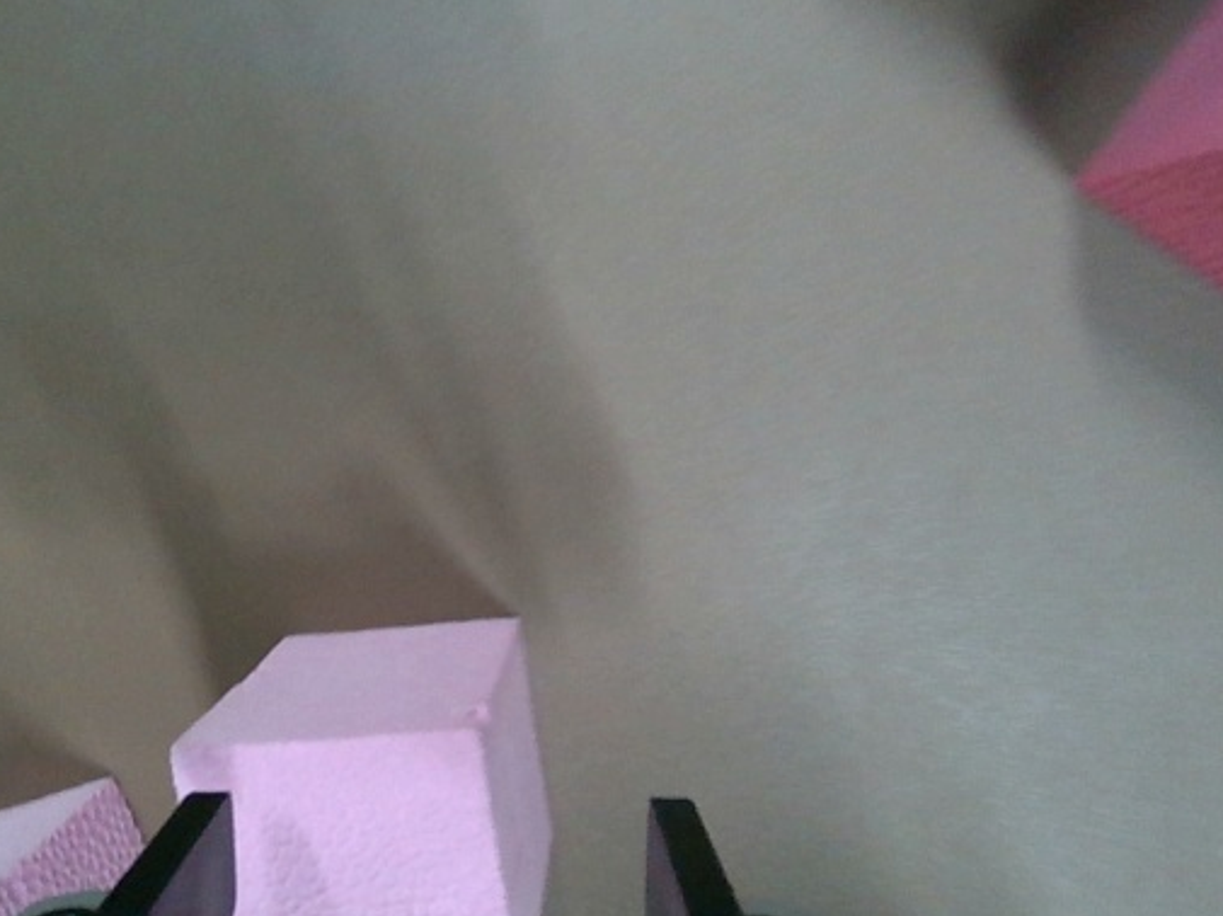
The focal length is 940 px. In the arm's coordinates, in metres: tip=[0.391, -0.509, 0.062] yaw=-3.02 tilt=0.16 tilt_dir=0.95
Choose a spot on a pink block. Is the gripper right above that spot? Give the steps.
Pink block: at (376, 754)
Where the gripper would land: (442, 858)
Error right in the picture ≈ -0.011 m
Error up in the picture ≈ 0.019 m
Picture right, in the arm's axes = (cos(yaw), sin(yaw)) = (cos(-3.02), sin(-3.02)) = (-0.993, -0.121)
Picture up, in the arm's axes = (-sin(yaw), cos(yaw)) = (0.121, -0.993)
Move = error right × picture right + error up × picture up = -0.011 × (-0.993, -0.121) + 0.019 × (0.121, -0.993) = (0.013, -0.018) m
Target = tip + move = (0.391, -0.509) + (0.013, -0.018) = (0.404, -0.527) m
Length of the move = √(0.013² + (-0.018)²) = 0.022 m
Lined up (within 0.02 m)? 0.022 ≥ 0.02, so no
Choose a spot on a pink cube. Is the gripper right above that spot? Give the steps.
Pink cube: at (1183, 165)
Where the gripper would land: (442, 858)
Error right in the picture ≈ 0.125 m
Error up in the picture ≈ 0.117 m
Picture right, in the arm's axes = (cos(yaw), sin(yaw)) = (cos(-3.02), sin(-3.02)) = (-0.993, -0.121)
Picture up, in the arm's axes = (-sin(yaw), cos(yaw)) = (0.121, -0.993)
Move = error right × picture right + error up × picture up = 0.125 × (-0.993, -0.121) + 0.117 × (0.121, -0.993) = (-0.110, -0.131) m
Target = tip + move = (0.391, -0.509) + (-0.110, -0.131) = (0.281, -0.640) m
Length of the move = √((-0.110)² + (-0.131)²) = 0.171 m
Lined up (within 0.02 m)? 0.171 ≥ 0.02, so no
